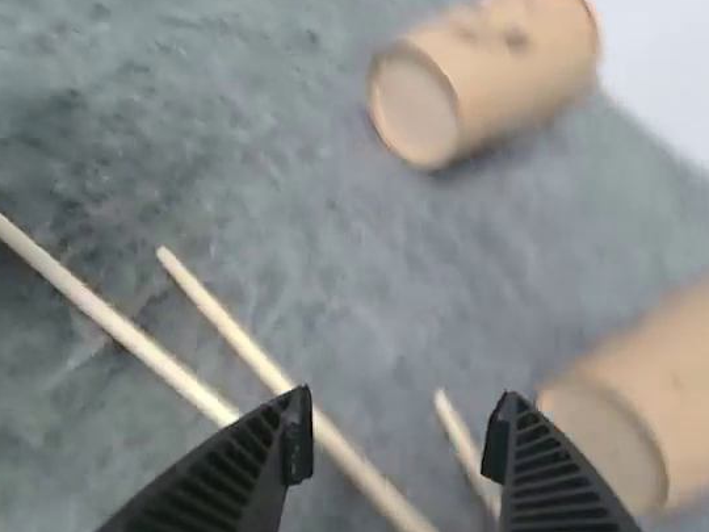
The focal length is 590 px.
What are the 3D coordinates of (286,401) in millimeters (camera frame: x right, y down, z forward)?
(-14, 27, 119)

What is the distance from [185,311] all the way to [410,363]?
79 mm

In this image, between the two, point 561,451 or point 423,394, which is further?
point 423,394

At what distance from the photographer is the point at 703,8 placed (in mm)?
286

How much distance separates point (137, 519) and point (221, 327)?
0.108 meters

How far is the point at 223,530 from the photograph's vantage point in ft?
0.281

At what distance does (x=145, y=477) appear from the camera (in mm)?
163

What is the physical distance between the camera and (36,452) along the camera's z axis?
0.155 meters

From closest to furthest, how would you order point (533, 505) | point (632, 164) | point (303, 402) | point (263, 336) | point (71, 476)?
point (533, 505), point (303, 402), point (71, 476), point (263, 336), point (632, 164)

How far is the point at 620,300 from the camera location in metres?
0.266

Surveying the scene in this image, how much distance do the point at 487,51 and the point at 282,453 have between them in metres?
0.186

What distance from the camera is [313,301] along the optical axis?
0.680 ft

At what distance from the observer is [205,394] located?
176 millimetres

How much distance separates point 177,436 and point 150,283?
0.163 feet

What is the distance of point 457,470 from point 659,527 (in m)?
0.081

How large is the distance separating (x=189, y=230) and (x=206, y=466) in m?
0.119

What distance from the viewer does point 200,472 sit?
0.314 ft

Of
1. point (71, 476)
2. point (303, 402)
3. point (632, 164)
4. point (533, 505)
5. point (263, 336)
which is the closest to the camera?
point (533, 505)

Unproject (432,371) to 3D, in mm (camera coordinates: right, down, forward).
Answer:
(28, 37, 212)

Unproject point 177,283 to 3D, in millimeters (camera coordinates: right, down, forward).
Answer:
(-57, 6, 192)

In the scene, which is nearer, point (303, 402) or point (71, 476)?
point (303, 402)

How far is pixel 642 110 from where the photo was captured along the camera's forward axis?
12.65 inches
